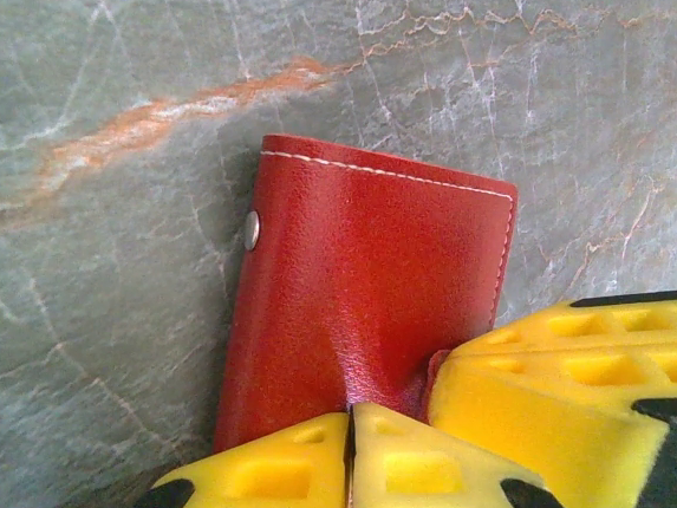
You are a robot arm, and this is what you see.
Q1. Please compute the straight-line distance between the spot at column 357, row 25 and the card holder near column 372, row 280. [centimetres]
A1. I get 5.2 centimeters.

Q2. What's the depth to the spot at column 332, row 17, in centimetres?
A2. About 9.0 centimeters from the camera.

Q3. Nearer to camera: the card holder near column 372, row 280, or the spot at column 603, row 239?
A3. The card holder near column 372, row 280, it seems.

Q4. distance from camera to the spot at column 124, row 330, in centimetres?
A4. Close to 7.4 centimeters.

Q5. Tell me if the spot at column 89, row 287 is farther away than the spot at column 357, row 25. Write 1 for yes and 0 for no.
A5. 0

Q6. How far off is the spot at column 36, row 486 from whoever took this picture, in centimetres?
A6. It's roughly 6.9 centimeters from the lens.

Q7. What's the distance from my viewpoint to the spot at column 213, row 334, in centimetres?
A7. 8.5 centimeters, roughly.

